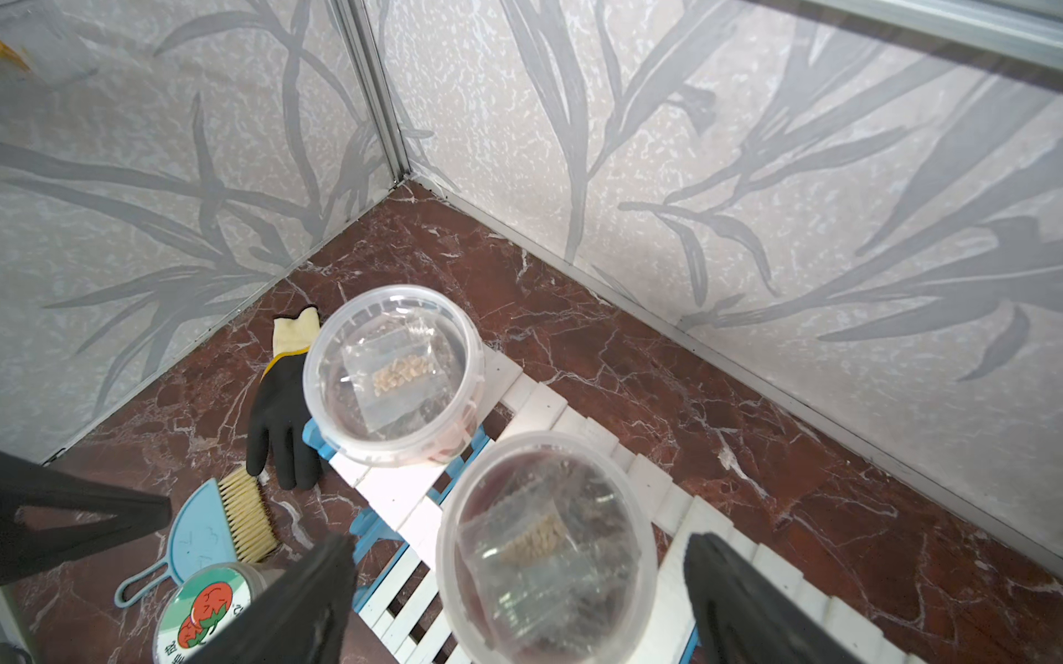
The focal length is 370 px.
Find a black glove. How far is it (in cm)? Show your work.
Location: (278, 411)
Endpoints: (270, 366), (286, 489)
Apparent size = √((286 − 270)² + (489 − 366)²) = 124 px
Physical size ≈ 15.4 cm
Distance = focal length × physical size / apparent size = 370 × 15.4 / 124 = 46.0 cm
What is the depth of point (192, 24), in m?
0.429
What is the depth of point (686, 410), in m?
0.490
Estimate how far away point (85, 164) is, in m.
0.417
